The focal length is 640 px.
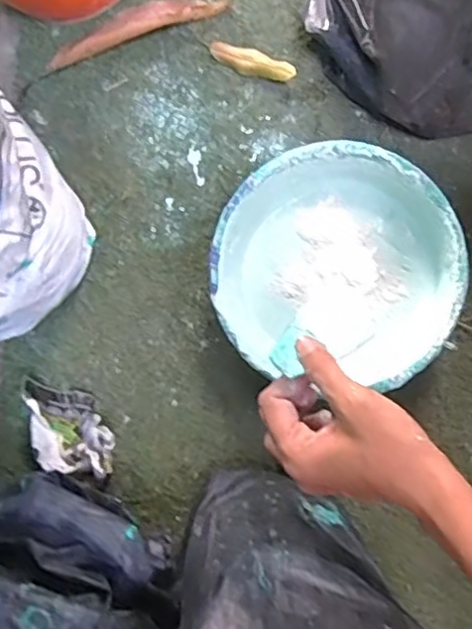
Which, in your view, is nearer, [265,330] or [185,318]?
[265,330]

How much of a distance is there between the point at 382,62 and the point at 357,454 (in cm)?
33.1

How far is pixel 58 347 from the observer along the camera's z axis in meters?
0.588

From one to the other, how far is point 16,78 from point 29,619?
48.1cm

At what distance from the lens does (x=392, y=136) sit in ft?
1.872

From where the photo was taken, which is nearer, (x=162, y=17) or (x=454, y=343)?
(x=454, y=343)

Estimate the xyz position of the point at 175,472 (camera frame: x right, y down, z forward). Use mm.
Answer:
(-47, 129, 560)

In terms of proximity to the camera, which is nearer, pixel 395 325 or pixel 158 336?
pixel 395 325

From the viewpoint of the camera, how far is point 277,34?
60.0 centimetres

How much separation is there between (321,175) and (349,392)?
233mm

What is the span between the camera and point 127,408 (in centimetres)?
57.1

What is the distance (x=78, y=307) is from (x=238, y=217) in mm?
173

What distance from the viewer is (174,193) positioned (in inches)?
23.41

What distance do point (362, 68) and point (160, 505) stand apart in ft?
1.352

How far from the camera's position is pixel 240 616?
352 millimetres

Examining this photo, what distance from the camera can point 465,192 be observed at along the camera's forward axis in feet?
1.820

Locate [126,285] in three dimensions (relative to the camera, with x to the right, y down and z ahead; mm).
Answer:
(-94, -29, 589)

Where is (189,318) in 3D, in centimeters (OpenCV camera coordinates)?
(-3.7, 0.1, 57.8)

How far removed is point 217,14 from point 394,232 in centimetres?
28.0

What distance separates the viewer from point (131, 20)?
0.605 m

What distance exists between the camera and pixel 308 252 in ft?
1.758
